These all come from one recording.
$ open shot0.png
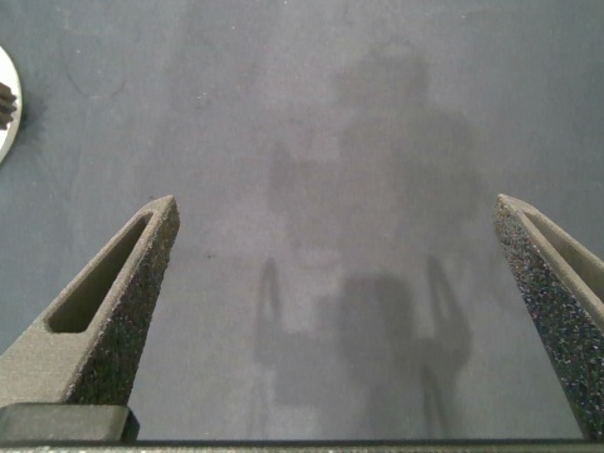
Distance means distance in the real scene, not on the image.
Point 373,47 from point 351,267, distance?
approximately 14.8 cm
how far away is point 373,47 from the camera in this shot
approximately 27.4 cm
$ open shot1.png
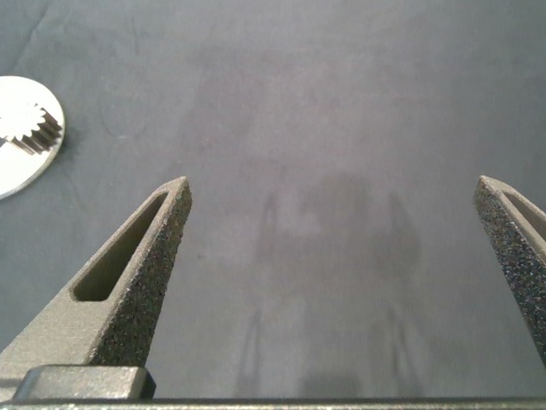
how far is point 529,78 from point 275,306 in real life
approximately 33.1 cm
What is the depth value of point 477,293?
approximately 27.7 cm
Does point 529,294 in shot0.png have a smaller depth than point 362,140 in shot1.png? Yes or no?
yes
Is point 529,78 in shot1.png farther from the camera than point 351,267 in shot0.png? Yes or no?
yes
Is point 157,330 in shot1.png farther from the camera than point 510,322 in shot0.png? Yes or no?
yes
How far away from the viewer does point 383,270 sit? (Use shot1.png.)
approximately 29.0 cm
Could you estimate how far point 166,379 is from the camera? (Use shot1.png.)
approximately 27.5 cm
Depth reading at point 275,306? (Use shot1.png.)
approximately 28.8 cm
